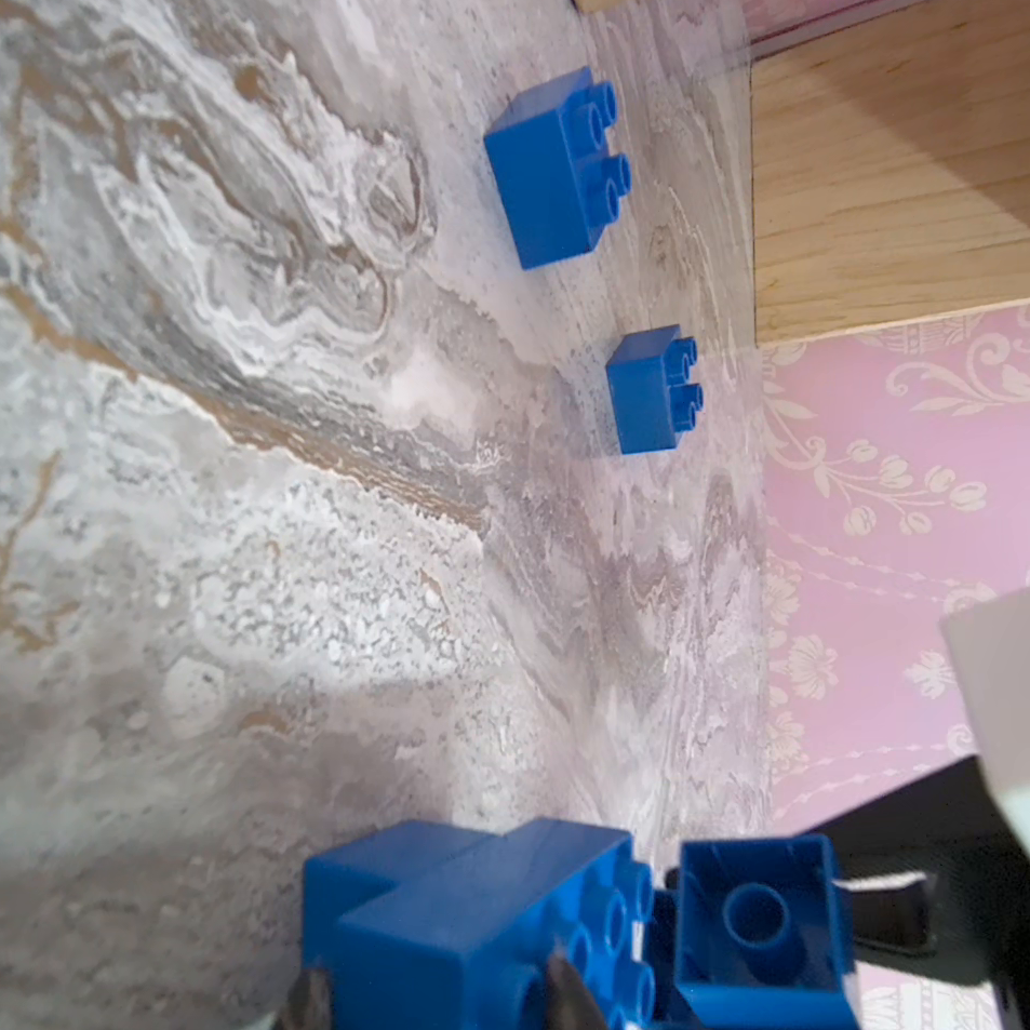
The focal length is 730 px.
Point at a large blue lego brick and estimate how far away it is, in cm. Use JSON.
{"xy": [565, 183], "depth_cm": 17.4}
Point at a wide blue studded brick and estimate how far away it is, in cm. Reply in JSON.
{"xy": [745, 944], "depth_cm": 14.7}
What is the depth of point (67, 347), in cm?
8.3
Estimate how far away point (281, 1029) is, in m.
0.081
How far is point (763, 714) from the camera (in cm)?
55.4
